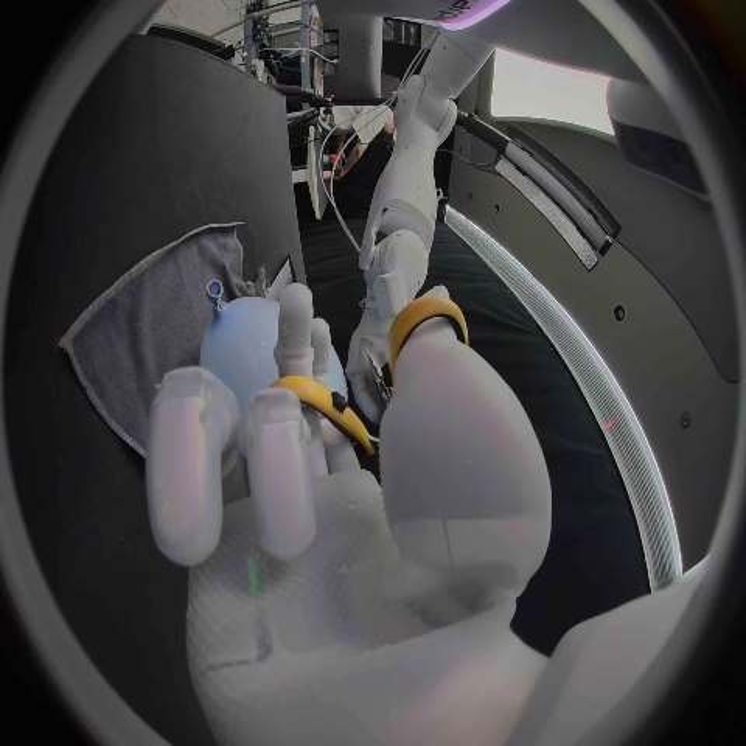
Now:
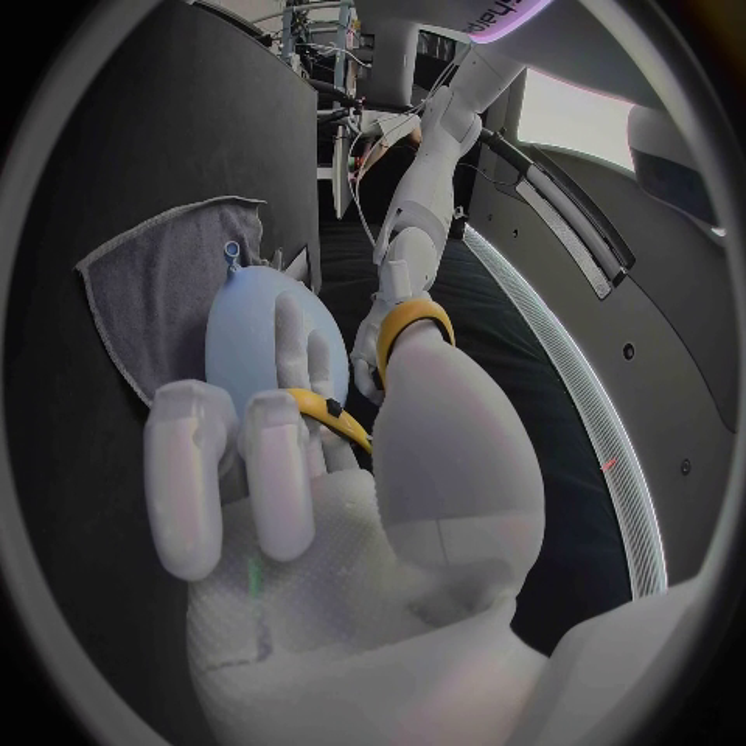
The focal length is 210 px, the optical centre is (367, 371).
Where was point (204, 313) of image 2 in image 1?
[195, 352]
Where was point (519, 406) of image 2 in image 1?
[516, 381]
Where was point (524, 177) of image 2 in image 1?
[503, 156]
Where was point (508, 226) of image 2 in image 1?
[489, 202]
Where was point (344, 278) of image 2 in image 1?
[329, 279]
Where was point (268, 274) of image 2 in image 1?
[254, 305]
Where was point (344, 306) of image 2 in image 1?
[333, 308]
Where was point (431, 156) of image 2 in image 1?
[410, 149]
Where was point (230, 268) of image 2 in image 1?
[216, 307]
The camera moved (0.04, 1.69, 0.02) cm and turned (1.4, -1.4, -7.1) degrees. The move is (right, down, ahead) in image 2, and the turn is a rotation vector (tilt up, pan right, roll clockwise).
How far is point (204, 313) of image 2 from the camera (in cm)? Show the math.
Same point in image 1: (195, 352)
Lens distortion: too large to triangulate
Estimated depth ≈ 19.9 cm
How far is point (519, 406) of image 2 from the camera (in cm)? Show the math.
Same point in image 1: (516, 381)
Lens distortion: too large to triangulate
Estimated depth ≈ 100.9 cm
